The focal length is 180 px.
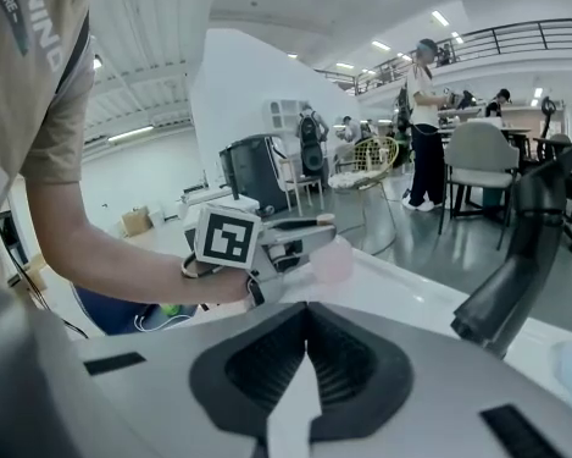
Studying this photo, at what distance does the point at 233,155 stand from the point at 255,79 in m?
1.70

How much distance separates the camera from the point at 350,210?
201.0 cm

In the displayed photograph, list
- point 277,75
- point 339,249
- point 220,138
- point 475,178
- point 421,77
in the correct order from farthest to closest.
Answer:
point 277,75 → point 220,138 → point 421,77 → point 475,178 → point 339,249

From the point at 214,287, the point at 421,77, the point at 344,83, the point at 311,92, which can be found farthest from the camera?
the point at 344,83

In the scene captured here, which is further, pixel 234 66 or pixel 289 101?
pixel 289 101

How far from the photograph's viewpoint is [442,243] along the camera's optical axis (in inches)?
39.84

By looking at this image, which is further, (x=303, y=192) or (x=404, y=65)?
(x=404, y=65)

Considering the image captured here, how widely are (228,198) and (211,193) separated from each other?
0.50 metres

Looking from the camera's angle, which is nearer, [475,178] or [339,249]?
[339,249]

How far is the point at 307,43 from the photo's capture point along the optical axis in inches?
186.44

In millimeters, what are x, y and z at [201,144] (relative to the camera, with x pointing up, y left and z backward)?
(1124, 1179, -2297)

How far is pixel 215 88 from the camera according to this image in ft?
8.02

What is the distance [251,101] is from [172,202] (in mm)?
3371

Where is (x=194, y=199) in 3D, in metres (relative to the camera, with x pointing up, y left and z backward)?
(0.280, 0.925, -1.772)

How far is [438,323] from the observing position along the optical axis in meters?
0.17

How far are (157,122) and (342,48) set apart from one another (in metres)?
6.86

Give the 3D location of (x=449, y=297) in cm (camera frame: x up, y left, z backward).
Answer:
(-10.0, -21.7, -18.9)

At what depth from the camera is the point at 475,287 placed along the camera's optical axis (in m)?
0.62

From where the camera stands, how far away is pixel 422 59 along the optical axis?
94.4cm

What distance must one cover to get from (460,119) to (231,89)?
5.62 m

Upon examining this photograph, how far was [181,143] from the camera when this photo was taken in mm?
4330

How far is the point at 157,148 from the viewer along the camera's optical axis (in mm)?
4113

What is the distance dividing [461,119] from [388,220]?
15.891ft
